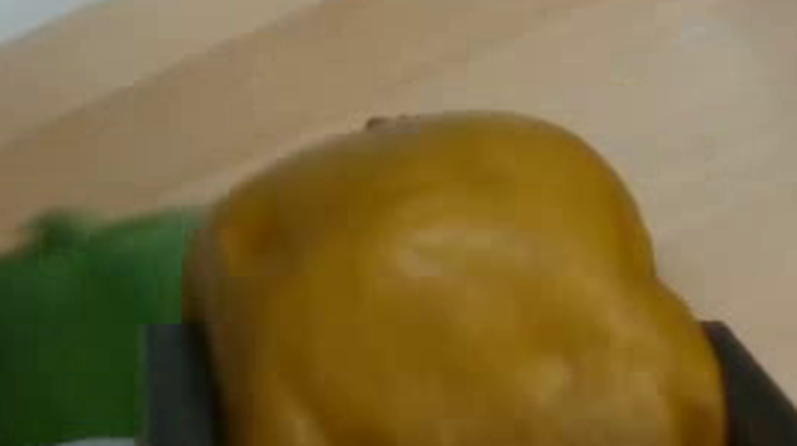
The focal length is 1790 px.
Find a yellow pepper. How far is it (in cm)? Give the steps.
Position in the image: (474, 396)
Endpoints: (224, 408), (720, 395)
Size in pixels = √((720 − 224)² + (408 − 395)²) = 496 px
Real size ≈ 4.3 cm
Distance from the camera = focal length × real size ÷ size in pixels = 1790 × 4.3 ÷ 496 = 15.5 cm
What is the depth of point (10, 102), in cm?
36.3
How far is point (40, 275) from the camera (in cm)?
29.3
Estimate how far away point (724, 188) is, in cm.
34.4
